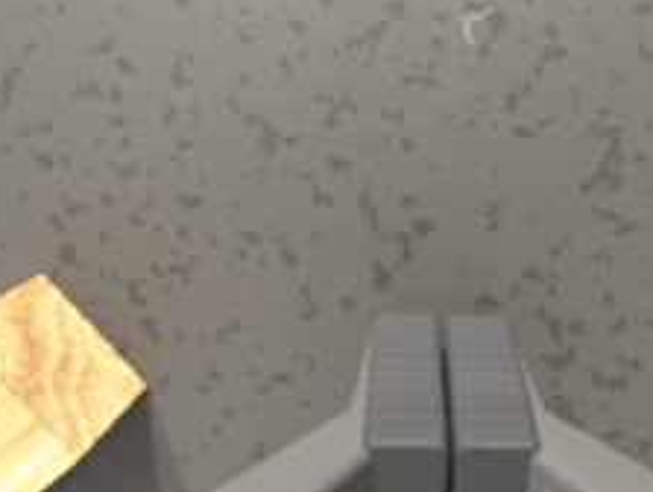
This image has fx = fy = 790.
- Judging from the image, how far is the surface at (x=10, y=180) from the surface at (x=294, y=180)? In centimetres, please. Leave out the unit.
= 4.1
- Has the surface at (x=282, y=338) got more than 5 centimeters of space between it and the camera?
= Yes.
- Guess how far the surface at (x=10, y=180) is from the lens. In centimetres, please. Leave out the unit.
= 11.8
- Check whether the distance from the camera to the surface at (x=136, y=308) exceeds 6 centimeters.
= Yes.
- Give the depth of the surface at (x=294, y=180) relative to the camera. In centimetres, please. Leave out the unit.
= 11.2
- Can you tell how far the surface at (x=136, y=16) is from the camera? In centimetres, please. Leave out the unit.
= 11.0
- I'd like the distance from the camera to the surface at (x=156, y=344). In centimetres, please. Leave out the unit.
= 12.1
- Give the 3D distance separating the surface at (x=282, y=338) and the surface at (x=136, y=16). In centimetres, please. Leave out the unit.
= 4.9
